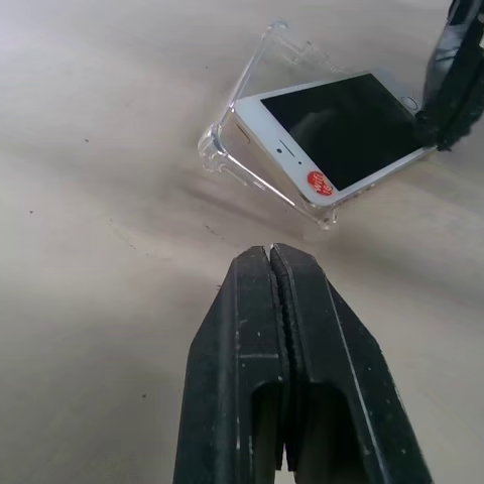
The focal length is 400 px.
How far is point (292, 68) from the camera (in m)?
0.207
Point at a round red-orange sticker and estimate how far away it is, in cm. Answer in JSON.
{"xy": [318, 182], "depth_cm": 15.0}
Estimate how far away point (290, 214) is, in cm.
14.6
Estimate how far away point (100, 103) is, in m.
0.164
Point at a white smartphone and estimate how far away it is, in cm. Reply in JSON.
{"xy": [322, 153], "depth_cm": 15.9}
